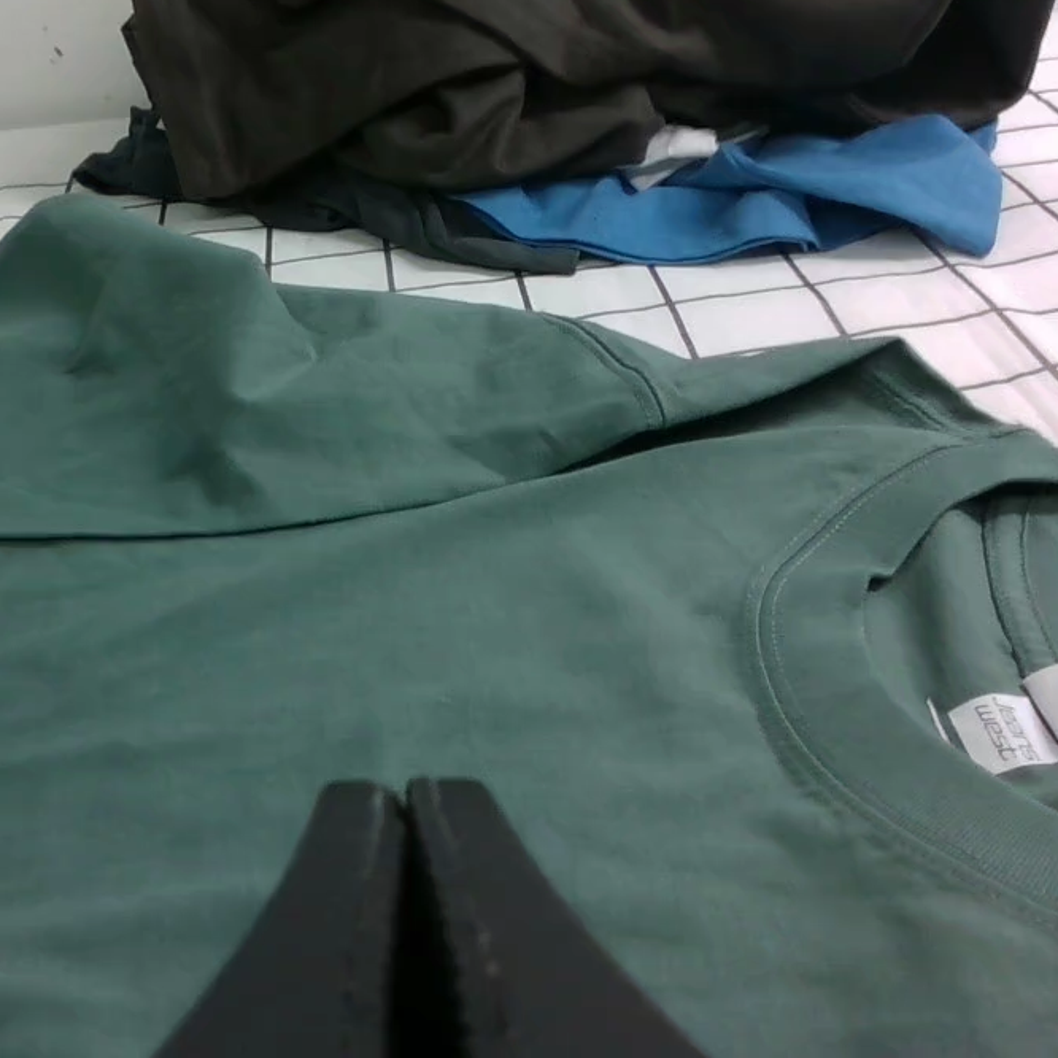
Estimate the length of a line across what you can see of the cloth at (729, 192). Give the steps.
Real size ≈ 19.5 cm
Opposite edges: (463, 200), (1001, 185)
Size in the image = sqrt((1001 - 463)^2 + (200 - 185)^2) = 538 px
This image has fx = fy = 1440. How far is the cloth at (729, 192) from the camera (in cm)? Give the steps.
Depth = focal length * real size / size in the image = 1440 * 19.5 / 538 = 52.2 cm
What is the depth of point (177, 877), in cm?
30.9
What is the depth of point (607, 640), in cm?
35.4
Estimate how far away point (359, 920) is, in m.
0.090
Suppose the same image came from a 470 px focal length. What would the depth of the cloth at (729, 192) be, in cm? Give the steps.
Depth = focal length * real size / size in the image = 470 * 19.5 / 538 = 17.0 cm
